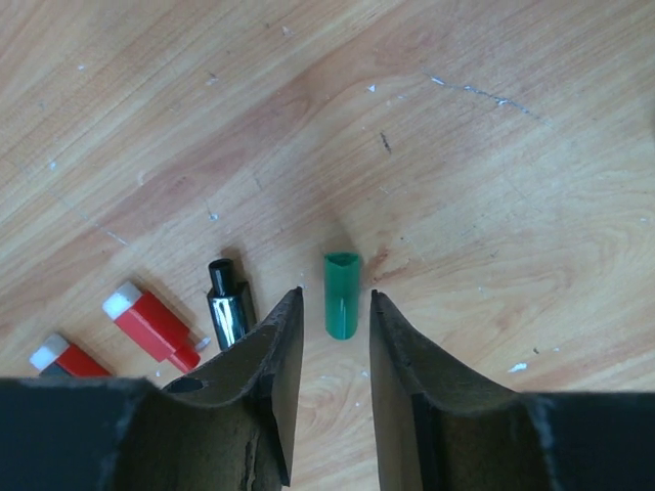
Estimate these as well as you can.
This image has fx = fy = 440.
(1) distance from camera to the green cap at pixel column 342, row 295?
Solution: About 152 millimetres.
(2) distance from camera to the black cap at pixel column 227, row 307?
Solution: About 157 millimetres.
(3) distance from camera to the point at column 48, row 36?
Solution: About 137 millimetres.
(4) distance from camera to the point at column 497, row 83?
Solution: About 132 millimetres.
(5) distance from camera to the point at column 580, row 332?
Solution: About 163 millimetres.
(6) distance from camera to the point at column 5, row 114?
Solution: About 147 millimetres.
